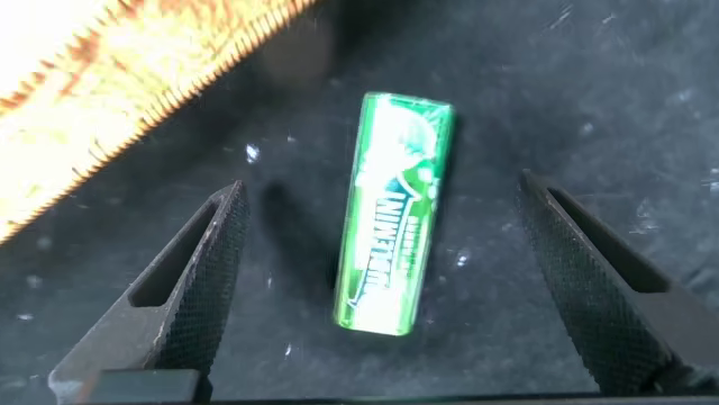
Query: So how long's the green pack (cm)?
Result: approx. 8.0 centimetres
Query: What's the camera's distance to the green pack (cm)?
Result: approx. 12.0 centimetres
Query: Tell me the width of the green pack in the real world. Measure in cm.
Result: approx. 3.0 centimetres
